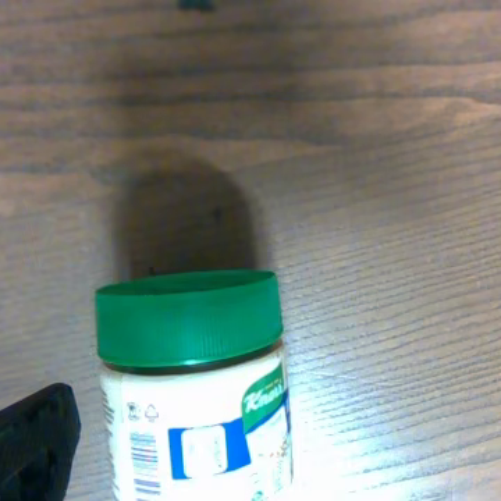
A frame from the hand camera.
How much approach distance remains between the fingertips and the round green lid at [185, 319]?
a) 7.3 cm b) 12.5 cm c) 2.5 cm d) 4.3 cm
d)

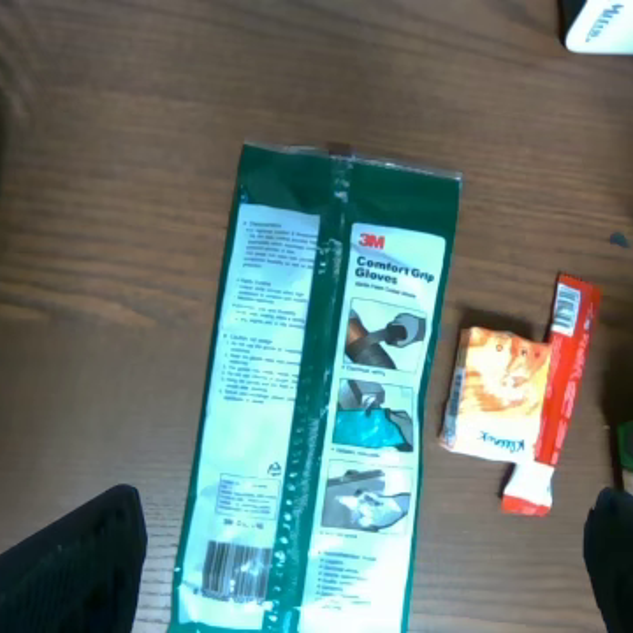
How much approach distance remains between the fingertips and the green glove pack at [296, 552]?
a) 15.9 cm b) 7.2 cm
a)

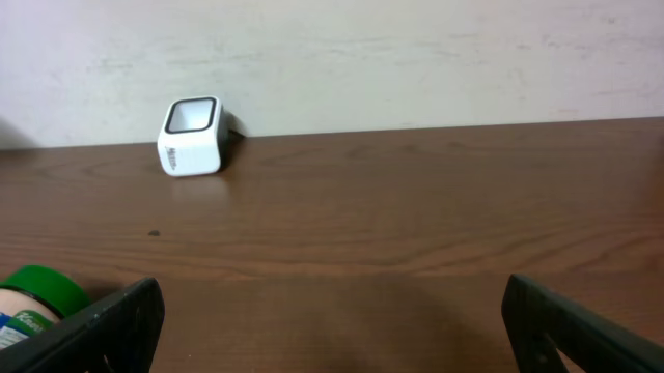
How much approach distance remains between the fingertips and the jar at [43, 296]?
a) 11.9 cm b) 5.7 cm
a)

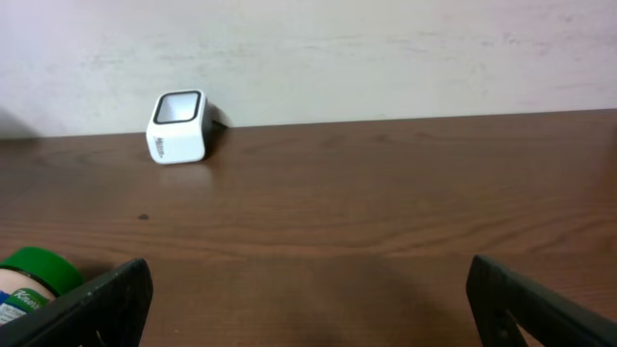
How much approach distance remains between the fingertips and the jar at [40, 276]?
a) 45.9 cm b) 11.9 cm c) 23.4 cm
b)

